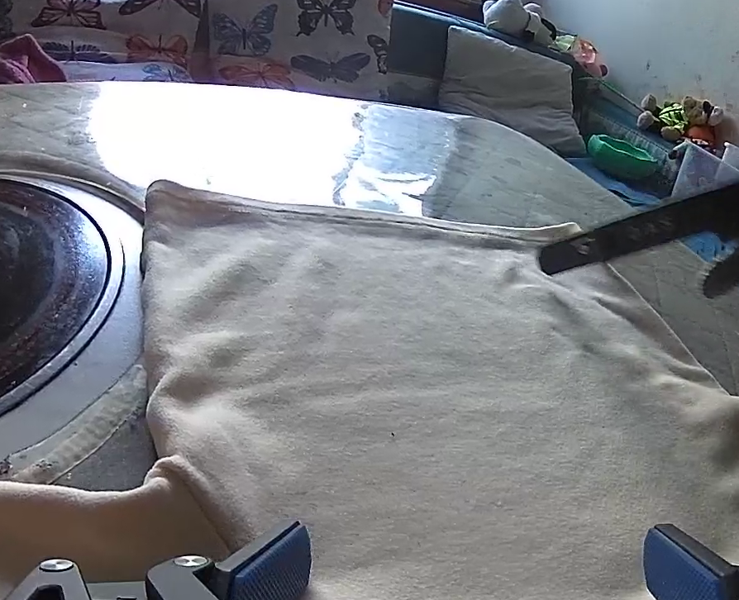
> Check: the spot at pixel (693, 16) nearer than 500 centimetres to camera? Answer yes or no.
yes
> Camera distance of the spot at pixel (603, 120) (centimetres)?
237.2 centimetres
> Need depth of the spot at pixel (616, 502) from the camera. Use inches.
8.0 inches
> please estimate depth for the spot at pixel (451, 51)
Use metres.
2.109 metres
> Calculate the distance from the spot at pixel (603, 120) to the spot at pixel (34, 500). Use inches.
102.2 inches
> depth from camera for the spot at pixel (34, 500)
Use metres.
0.141 metres
